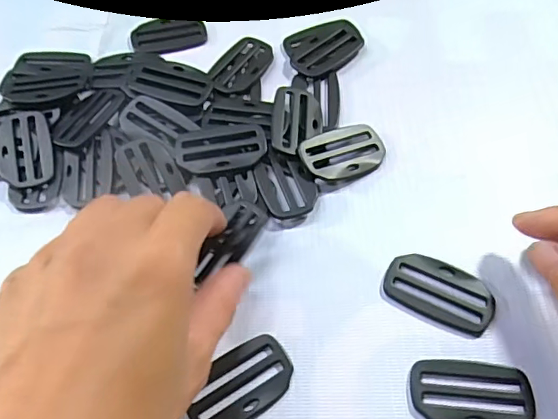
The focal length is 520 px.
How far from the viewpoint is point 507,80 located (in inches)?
11.98

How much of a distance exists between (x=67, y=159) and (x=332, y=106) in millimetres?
147

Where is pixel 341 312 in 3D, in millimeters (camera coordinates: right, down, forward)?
(27, 45, 231)

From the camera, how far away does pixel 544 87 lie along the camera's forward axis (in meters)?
0.300

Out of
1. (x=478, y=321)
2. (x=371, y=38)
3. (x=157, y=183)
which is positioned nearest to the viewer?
(x=478, y=321)

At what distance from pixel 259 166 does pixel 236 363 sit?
99 mm

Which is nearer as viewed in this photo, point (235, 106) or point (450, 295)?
point (450, 295)

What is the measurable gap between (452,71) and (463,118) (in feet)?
0.112

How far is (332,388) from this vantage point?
0.214 m

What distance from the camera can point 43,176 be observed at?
0.858 ft

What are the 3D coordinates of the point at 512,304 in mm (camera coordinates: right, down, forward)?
(102, 41, 236)

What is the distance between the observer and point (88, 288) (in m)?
0.148

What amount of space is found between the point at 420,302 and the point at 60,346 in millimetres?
153

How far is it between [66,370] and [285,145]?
160 mm

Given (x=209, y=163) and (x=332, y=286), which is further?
(x=209, y=163)

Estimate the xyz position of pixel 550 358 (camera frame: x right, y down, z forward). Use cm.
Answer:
(11.1, 6.1, 22.2)

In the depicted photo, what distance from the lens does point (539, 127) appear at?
11.31 inches

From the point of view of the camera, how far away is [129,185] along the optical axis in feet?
0.849

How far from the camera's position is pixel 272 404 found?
21.2 centimetres

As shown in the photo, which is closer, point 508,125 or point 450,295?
point 450,295

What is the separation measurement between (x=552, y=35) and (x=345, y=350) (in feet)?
0.758

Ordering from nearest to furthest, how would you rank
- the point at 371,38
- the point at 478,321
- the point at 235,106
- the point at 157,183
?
1. the point at 478,321
2. the point at 157,183
3. the point at 235,106
4. the point at 371,38

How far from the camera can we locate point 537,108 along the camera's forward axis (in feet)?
0.962
